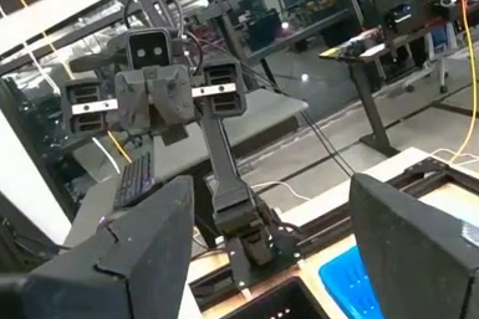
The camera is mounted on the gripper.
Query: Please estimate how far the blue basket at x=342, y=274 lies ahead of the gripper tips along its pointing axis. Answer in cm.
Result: 16.8
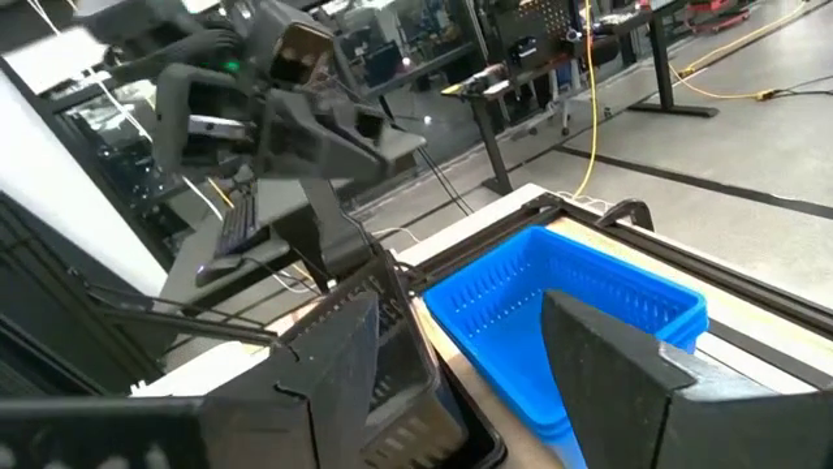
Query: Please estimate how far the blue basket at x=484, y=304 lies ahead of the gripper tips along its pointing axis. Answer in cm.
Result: 20.6
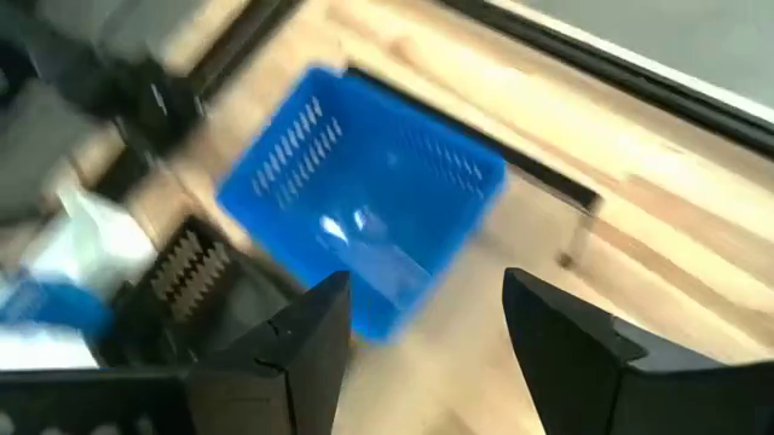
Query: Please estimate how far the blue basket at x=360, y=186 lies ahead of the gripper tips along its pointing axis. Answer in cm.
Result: 18.3
